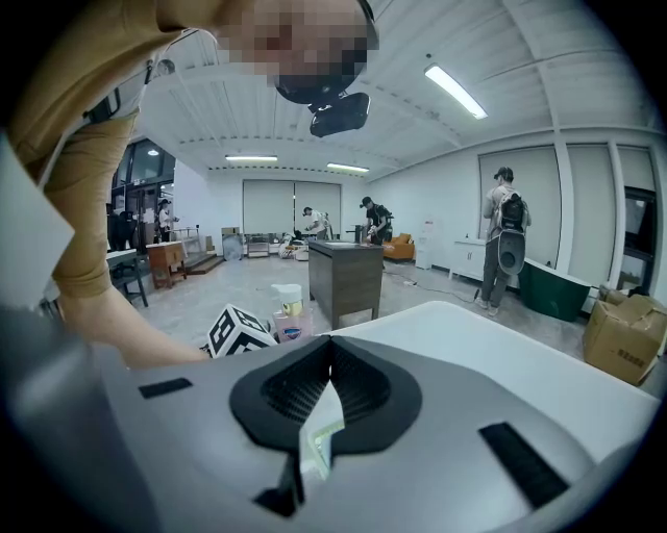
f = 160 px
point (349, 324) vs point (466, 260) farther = point (466, 260)
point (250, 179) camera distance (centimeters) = 420
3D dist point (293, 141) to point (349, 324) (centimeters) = 362
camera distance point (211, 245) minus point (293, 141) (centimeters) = 137
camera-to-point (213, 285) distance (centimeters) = 225
